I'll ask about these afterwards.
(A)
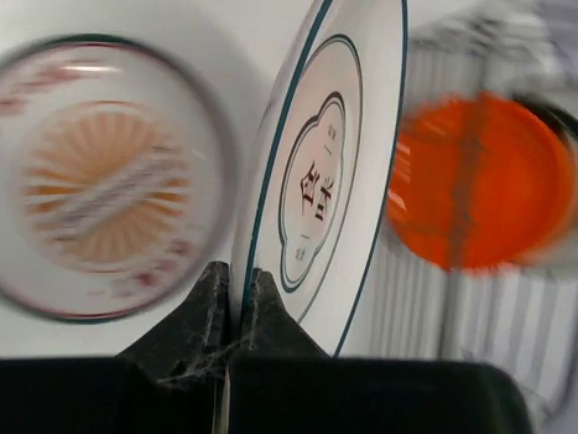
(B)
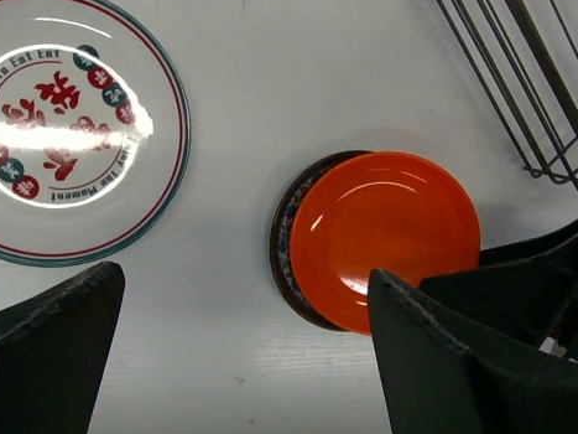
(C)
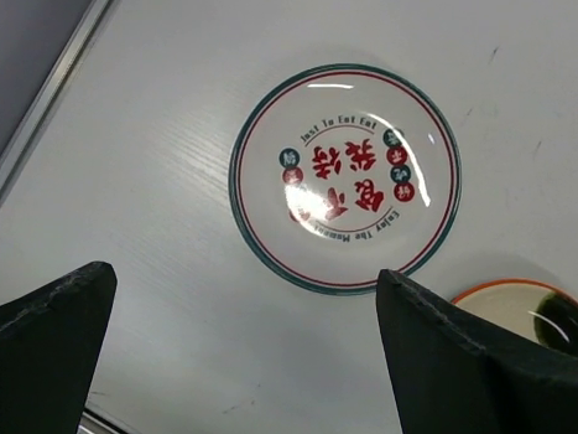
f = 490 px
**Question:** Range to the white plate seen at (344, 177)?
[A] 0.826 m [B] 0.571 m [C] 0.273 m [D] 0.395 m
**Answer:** [D] 0.395 m

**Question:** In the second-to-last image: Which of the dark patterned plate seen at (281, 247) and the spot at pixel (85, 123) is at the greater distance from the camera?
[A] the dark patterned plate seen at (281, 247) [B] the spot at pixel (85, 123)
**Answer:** [A] the dark patterned plate seen at (281, 247)

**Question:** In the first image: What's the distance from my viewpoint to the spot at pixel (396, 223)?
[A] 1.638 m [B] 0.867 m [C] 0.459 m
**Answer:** [C] 0.459 m

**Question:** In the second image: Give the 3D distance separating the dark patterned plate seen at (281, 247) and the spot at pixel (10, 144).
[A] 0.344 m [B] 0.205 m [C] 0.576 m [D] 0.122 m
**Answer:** [B] 0.205 m

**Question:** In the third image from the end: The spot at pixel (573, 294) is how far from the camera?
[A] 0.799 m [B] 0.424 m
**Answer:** [A] 0.799 m

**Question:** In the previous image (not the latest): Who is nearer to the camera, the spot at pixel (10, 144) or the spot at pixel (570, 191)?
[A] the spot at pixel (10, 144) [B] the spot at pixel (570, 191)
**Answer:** [A] the spot at pixel (10, 144)

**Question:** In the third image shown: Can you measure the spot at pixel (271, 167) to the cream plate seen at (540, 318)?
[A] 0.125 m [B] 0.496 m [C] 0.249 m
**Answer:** [C] 0.249 m

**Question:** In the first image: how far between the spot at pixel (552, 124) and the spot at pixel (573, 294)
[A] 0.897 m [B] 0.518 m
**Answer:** [B] 0.518 m

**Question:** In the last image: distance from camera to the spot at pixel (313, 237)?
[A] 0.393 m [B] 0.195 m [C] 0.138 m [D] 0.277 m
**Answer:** [A] 0.393 m

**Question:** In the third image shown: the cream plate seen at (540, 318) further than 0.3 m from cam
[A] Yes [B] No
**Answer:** [A] Yes

